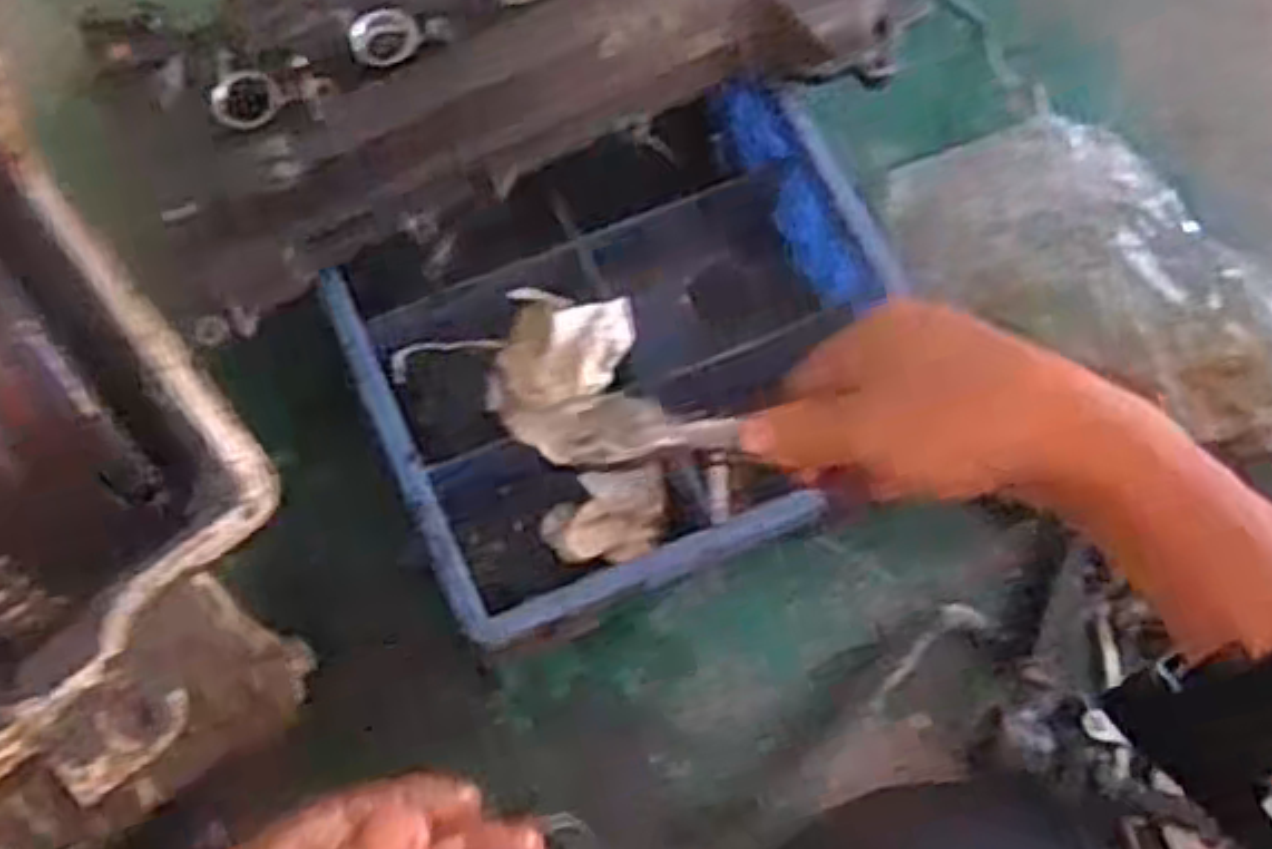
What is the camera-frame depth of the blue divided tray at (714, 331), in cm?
78.0
